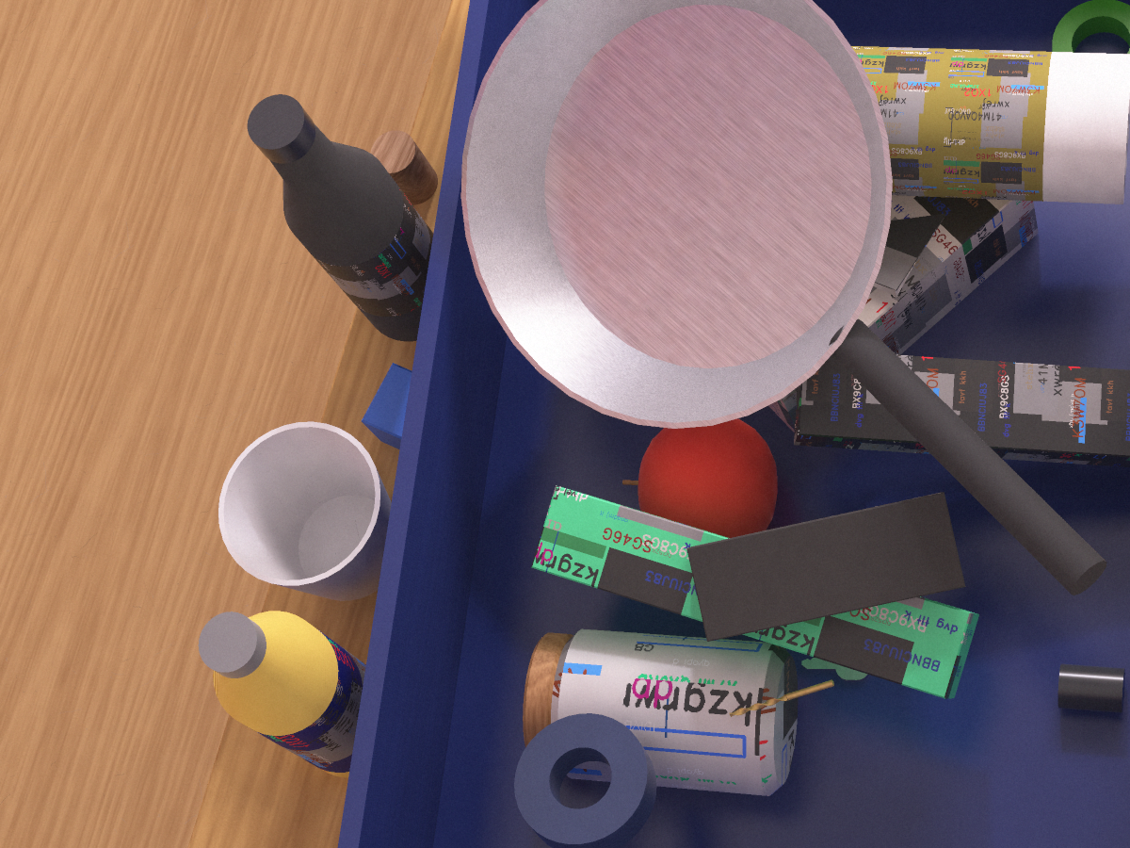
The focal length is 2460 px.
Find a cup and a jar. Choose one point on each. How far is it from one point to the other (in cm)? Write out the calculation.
Cup: pixel (307, 512), depth ≈ 139.4 cm
Jar: pixel (673, 704), depth ≈ 123.2 cm
Offset across the image ≈ 22.0 cm
Depth offset = 139.4 − 123.2 = 16.2 cm
Distance = √(offset across the image² + depth offset²) = √(22.0² + 16.2²) = 27.3 cm
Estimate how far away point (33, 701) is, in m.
2.416
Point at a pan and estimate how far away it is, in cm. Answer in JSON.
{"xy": [704, 225], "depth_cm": 126.4}
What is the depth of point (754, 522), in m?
1.280
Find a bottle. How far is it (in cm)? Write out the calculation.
Pixel: (286, 684)
Edge pixels: (258, 733), (317, 630)
Apparent span = √((317 − 258)² + (733 − 630)²) = 119 px
True span ≈ 5.9 cm
Distance from the camera = focal length × true span ÷ apparent span = 2460 × 5.9 ÷ 119 = 122.0 cm
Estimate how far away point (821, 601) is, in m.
1.191
